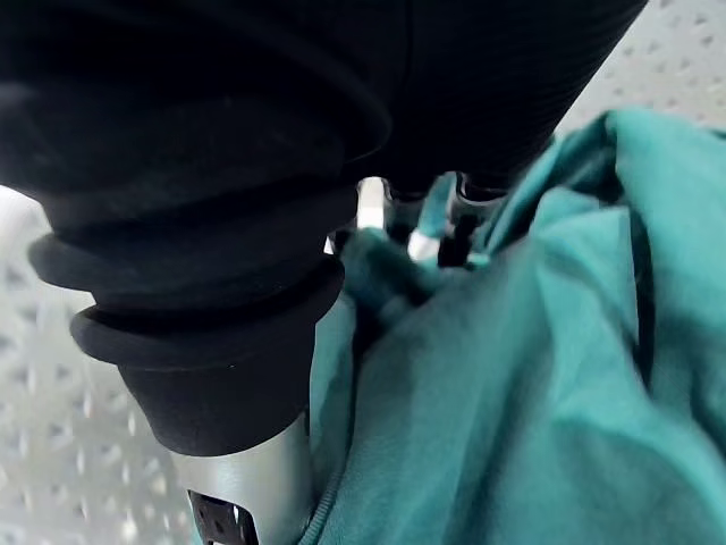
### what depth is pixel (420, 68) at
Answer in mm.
62

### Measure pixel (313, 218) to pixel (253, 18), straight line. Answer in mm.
30

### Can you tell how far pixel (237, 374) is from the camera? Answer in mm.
64

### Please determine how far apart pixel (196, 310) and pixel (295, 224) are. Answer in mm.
23

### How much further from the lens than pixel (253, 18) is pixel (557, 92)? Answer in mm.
29

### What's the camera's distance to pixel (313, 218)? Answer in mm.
63

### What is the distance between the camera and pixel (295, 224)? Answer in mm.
60

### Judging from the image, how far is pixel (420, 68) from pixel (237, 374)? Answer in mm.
65

